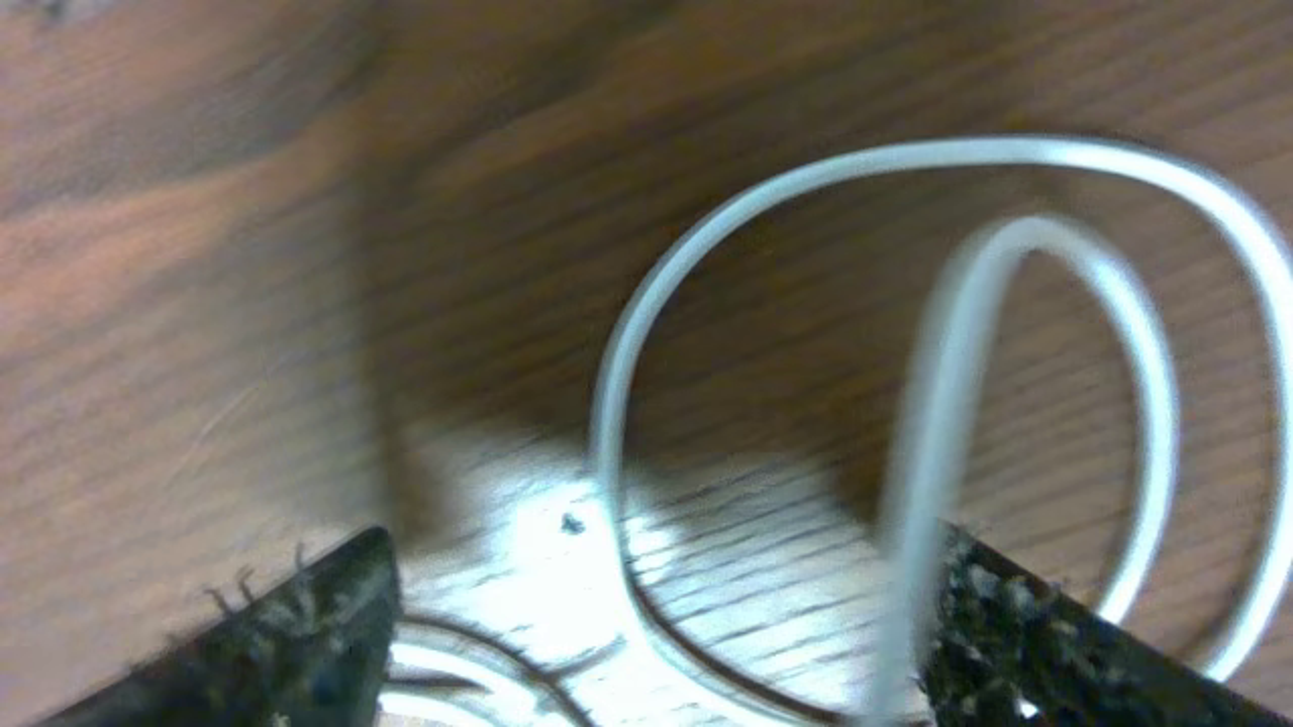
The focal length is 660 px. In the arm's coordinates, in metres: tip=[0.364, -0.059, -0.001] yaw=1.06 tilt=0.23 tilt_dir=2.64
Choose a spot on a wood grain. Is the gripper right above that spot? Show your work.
Wood grain: at (352, 194)
Spot straight below the gripper: (640, 570)
Error right in the image ≈ -0.040 m
Error up in the image ≈ 0.057 m
Image right, in the arm's axes = (cos(yaw), sin(yaw)) = (cos(1.06), sin(1.06)) = (0.489, 0.872)
Image up, in the arm's axes = (-sin(yaw), cos(yaw)) = (-0.872, 0.489)
Move = error right × image right + error up × image up = -0.040 × (0.489, 0.872) + 0.057 × (-0.872, 0.489) = (-0.069, -0.007) m
Goal = tip + move = (0.364, -0.059) + (-0.069, -0.007) = (0.295, -0.066) m
Length of the move = √((-0.069)² + (-0.007)²) = 0.069 m
Lined up (within 0.02 m)? 0.069 ≥ 0.02, so no
